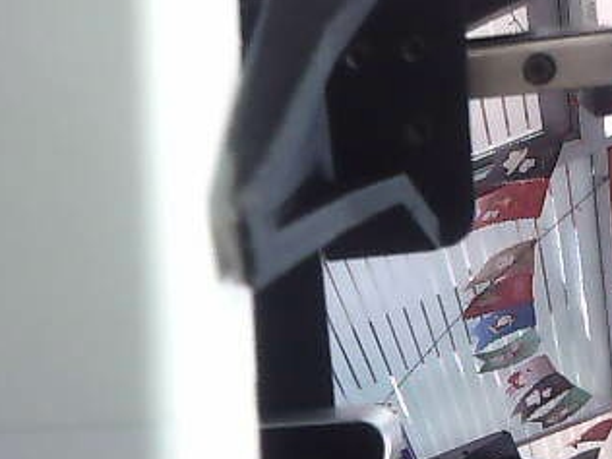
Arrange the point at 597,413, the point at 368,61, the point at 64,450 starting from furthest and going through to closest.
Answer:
1. the point at 597,413
2. the point at 368,61
3. the point at 64,450

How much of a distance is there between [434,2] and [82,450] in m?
0.114

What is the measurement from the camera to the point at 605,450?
3.388 metres

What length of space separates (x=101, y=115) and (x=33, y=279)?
0.017m

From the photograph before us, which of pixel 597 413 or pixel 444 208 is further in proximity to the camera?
pixel 597 413

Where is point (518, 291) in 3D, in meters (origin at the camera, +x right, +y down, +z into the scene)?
(0.613, 0.178, 2.576)

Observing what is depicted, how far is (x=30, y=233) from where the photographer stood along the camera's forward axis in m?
0.082

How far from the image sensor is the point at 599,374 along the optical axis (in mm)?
3002

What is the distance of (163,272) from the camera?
0.270 feet

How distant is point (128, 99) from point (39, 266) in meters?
0.018

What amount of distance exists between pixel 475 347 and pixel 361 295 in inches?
19.20

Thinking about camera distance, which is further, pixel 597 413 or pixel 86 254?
pixel 597 413

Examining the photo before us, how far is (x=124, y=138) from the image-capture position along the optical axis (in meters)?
0.081

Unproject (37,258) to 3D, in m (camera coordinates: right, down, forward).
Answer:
(-0.025, 0.003, 0.082)

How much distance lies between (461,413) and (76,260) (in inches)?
115.70

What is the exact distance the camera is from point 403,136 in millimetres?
169

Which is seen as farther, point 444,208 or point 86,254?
point 444,208

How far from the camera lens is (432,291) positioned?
247.9 centimetres

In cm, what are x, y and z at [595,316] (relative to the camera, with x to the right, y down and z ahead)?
(89.3, 26.7, 276.7)

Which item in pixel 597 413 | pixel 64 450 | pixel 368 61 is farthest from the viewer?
pixel 597 413

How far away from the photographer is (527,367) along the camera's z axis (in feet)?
9.321

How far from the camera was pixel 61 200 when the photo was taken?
0.268 ft
